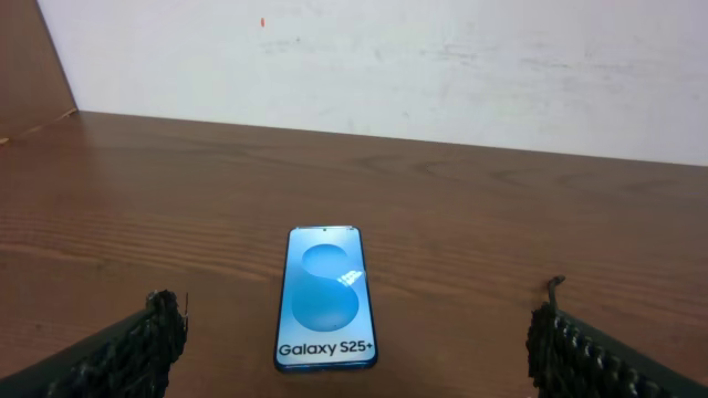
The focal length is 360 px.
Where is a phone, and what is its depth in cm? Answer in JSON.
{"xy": [325, 337], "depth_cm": 27.1}
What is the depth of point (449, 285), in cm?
33.4
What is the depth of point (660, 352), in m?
0.28
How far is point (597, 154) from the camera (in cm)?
60.5
